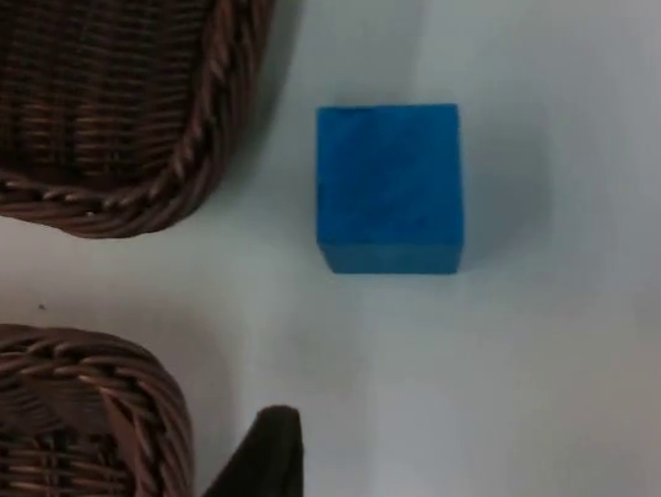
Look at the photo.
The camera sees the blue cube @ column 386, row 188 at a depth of 250 millimeters.
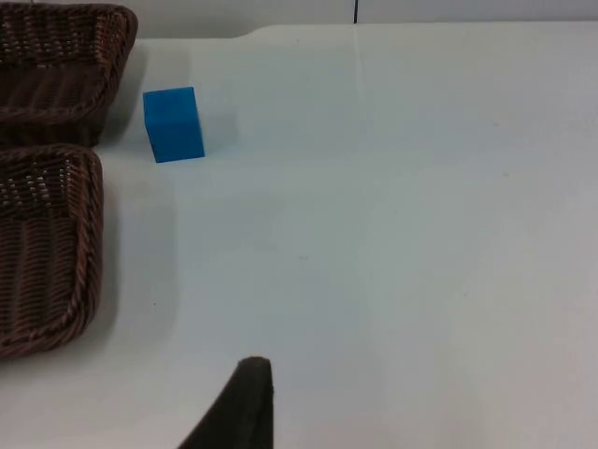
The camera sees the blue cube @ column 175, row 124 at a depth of 530 millimeters.
